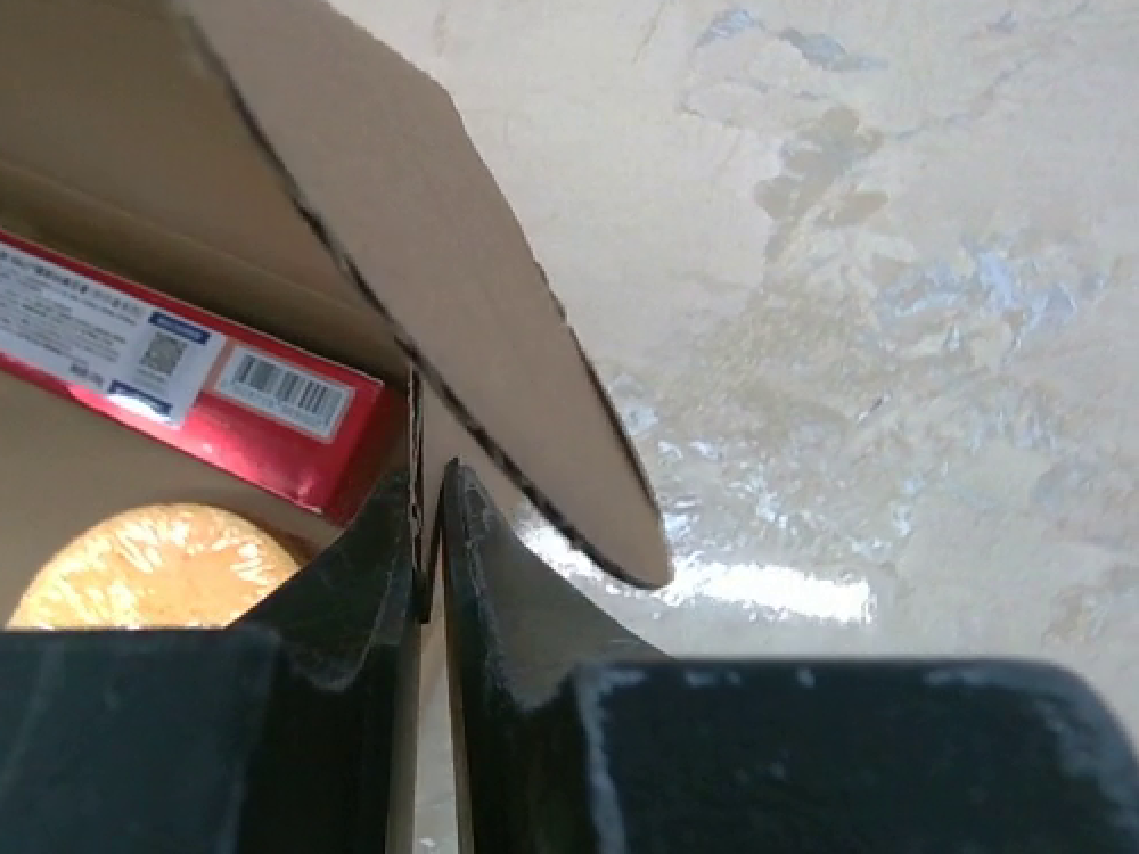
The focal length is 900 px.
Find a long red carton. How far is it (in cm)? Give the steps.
Location: (281, 417)
Edge pixels: (114, 421), (170, 299)
Size in the image = √((170 - 114)² + (421 - 299)²) = 134 px
Real size ≈ 4.5 cm
Distance = focal length · real size / size in the image = 900 · 4.5 / 134 = 30.2 cm
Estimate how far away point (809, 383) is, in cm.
32.1
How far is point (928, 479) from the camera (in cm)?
30.6
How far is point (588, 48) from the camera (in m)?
0.377
